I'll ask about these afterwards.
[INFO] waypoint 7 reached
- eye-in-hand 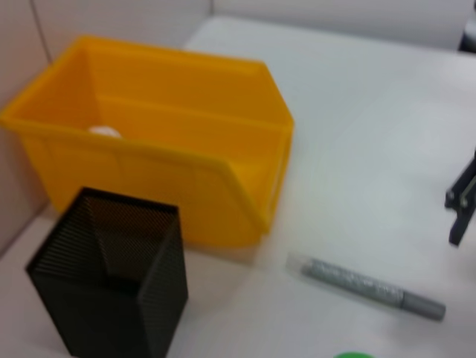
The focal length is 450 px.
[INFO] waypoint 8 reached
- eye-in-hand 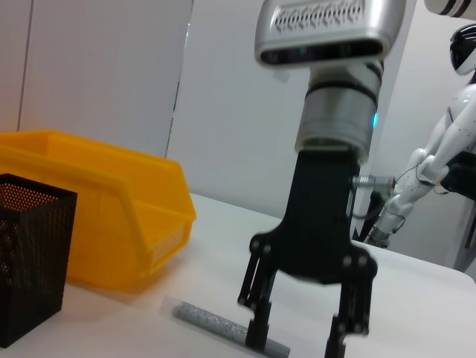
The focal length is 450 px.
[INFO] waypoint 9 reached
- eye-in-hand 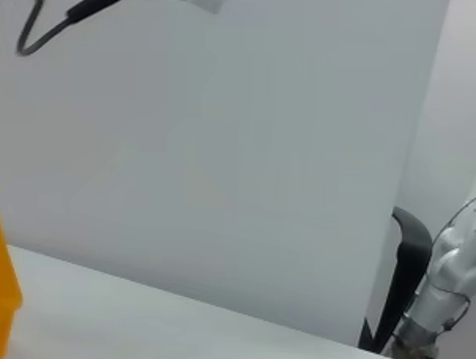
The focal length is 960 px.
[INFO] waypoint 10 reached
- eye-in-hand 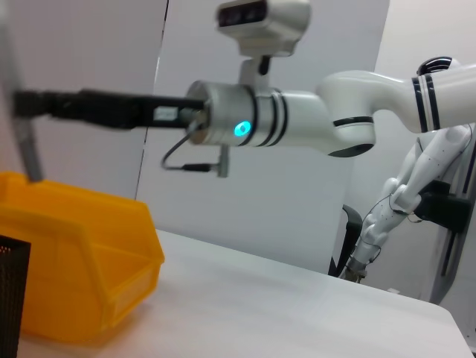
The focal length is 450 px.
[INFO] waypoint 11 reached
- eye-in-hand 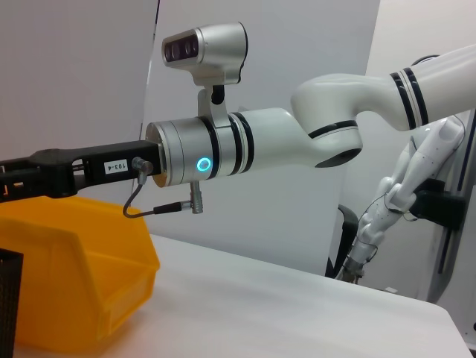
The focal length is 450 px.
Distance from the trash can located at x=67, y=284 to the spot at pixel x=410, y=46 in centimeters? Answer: Approximately 240.0 cm
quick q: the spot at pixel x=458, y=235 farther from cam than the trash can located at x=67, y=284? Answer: Yes
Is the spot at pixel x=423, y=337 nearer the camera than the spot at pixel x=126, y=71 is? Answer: Yes
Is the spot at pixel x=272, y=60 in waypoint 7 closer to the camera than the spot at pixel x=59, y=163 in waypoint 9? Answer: Yes
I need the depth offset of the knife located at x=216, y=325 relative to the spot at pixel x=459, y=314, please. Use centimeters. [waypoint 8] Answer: Approximately -17.0 cm
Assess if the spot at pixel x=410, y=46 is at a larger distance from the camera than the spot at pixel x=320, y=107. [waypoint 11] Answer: Yes
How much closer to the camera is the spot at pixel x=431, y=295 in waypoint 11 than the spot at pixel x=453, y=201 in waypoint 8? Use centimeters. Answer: 53.1 cm
